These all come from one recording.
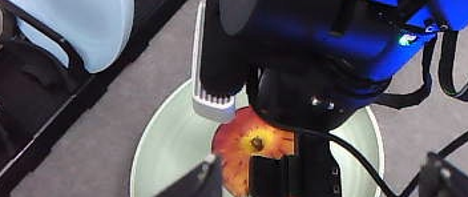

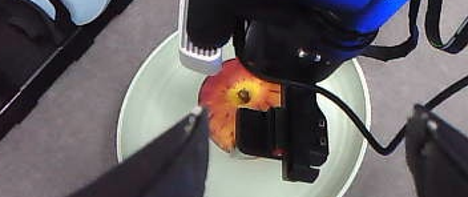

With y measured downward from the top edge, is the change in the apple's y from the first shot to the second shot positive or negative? Negative.
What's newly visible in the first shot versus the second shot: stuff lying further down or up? Up.
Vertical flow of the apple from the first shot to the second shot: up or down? Up.
